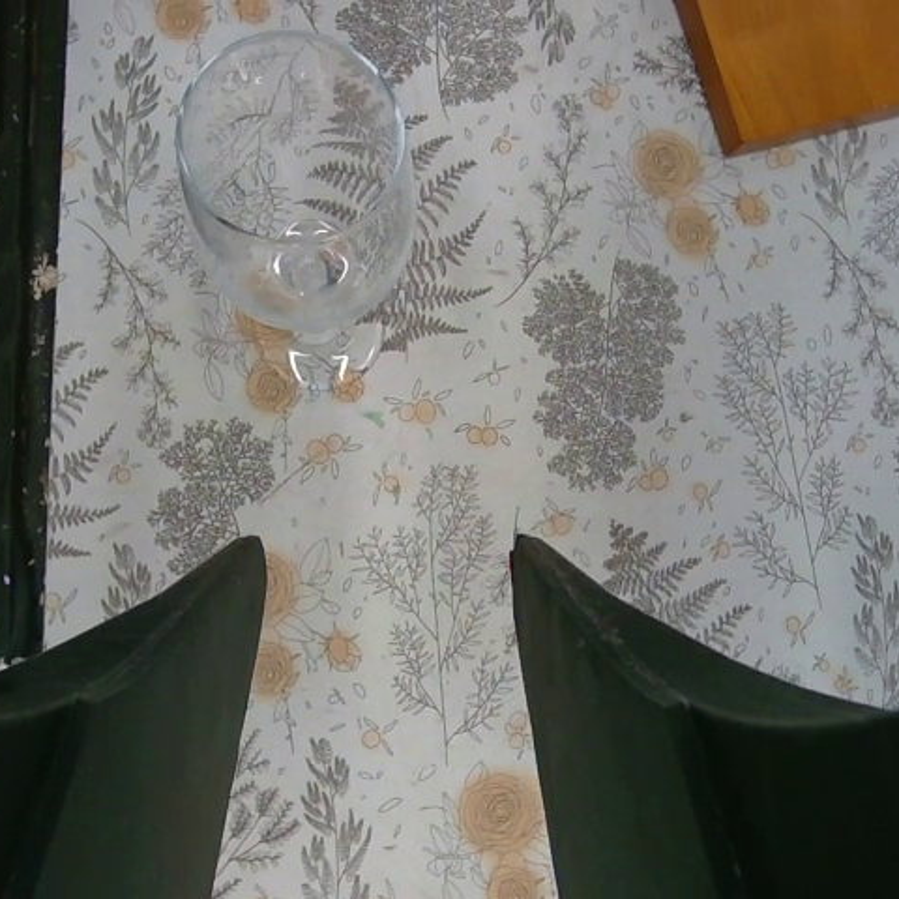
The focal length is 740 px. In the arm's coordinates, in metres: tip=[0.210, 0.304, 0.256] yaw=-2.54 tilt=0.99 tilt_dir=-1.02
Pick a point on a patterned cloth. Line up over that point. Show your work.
Patterned cloth: pixel (675, 360)
Where the gripper would land: (357, 547)
Error right in the image ≈ 0.174 m
Error up in the image ≈ 0.103 m
Image right, in the arm's axes = (cos(yaw), sin(yaw)) = (cos(-2.54), sin(-2.54)) = (-0.824, -0.566)
Image up, in the arm's axes = (-sin(yaw), cos(yaw)) = (0.566, -0.824)
Move = error right * image right + error up * image up = 0.174 * (-0.824, -0.566) + 0.103 * (0.566, -0.824) = (-0.085, -0.183) m
Target = tip + move = (0.210, 0.304) + (-0.085, -0.183) = (0.125, 0.121) m
Distance to move = sqrt((-0.085)^2 + (-0.183)^2) = 0.202 m
Lined up to begin with (within 0.02 m)? 0.202 >= 0.02, so no
